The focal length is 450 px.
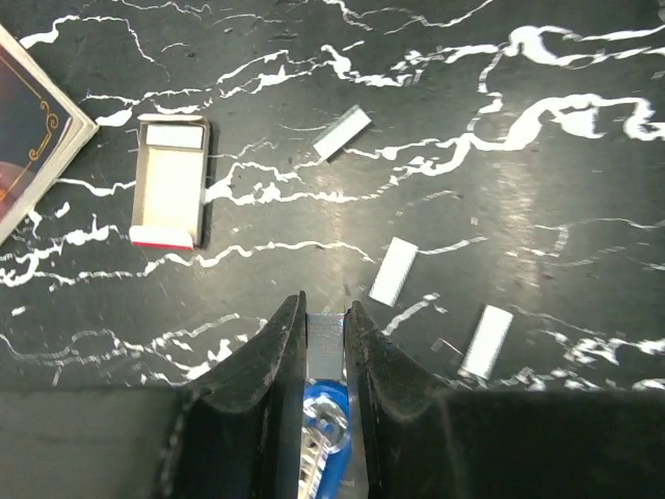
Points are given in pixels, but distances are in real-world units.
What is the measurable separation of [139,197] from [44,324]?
0.334 feet

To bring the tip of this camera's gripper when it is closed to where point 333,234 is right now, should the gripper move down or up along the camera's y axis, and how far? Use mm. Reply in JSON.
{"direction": "up", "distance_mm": 27}

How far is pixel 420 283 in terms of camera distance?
0.239m

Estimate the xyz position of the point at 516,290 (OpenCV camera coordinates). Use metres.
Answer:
(0.095, 0.021, 0.231)

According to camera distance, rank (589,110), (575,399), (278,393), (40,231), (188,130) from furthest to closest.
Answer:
(40,231) → (188,130) → (589,110) → (278,393) → (575,399)

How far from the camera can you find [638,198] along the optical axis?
0.224 metres

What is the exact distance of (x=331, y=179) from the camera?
0.814ft

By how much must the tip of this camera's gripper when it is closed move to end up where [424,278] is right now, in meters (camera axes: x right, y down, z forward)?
(0.051, -0.004, 0.090)

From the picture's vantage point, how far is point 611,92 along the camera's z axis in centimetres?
22.7

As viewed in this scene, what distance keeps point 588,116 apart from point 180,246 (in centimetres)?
22.7

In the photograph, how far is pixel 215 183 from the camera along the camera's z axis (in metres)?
0.259

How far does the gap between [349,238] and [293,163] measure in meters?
0.053

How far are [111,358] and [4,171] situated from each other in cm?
12.9

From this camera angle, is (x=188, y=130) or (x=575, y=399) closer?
(x=575, y=399)

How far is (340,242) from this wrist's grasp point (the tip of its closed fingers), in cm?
10.0

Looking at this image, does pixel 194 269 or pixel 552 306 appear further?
pixel 194 269

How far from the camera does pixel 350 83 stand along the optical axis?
24.8 cm

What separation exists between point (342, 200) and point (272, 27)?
10.7 cm

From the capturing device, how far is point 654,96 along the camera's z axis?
224 mm

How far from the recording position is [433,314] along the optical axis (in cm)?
23.8

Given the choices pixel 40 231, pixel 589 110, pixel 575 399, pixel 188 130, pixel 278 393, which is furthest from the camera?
pixel 40 231

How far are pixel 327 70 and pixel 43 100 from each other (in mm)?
164

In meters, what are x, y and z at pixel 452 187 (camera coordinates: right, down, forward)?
(0.064, -0.033, 0.238)

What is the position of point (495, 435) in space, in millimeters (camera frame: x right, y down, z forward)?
(11, 13, 31)

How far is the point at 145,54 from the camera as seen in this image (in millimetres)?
268

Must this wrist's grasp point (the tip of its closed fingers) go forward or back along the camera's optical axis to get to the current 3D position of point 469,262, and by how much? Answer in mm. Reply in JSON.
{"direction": "forward", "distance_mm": 86}
